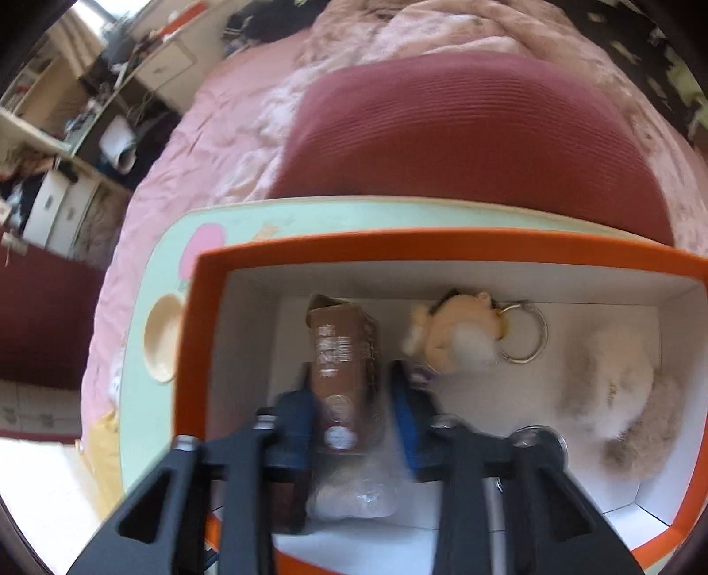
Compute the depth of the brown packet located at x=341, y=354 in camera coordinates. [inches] 3.8 inches
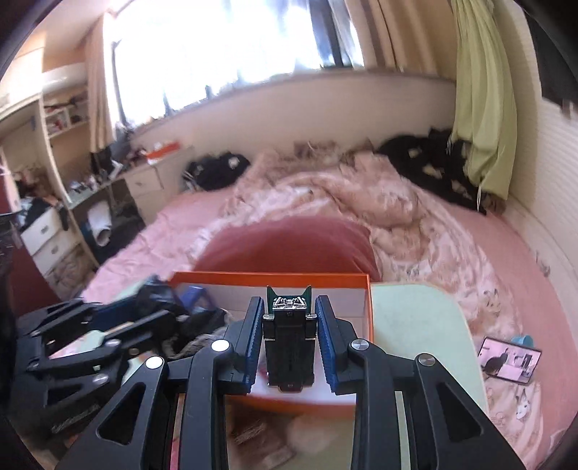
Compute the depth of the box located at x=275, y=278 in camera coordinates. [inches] 9.2 inches
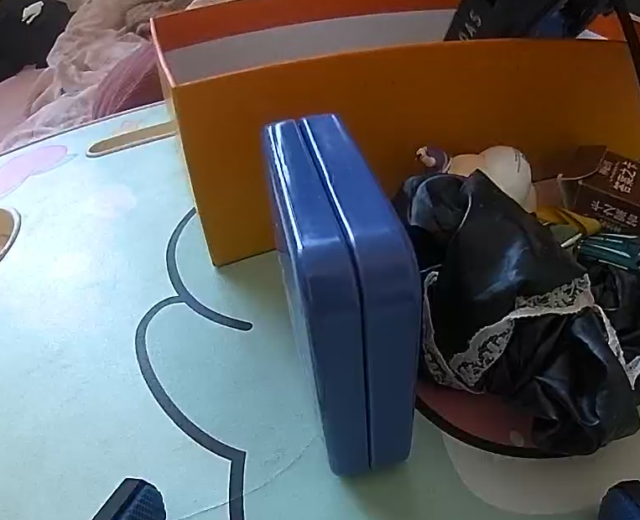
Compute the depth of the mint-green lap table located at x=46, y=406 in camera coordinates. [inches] 5.4 inches
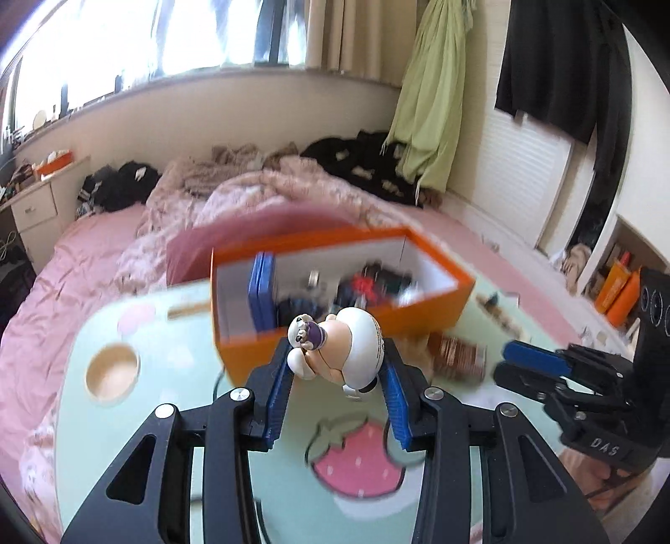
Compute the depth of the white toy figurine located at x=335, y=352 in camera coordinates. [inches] 3.6 inches
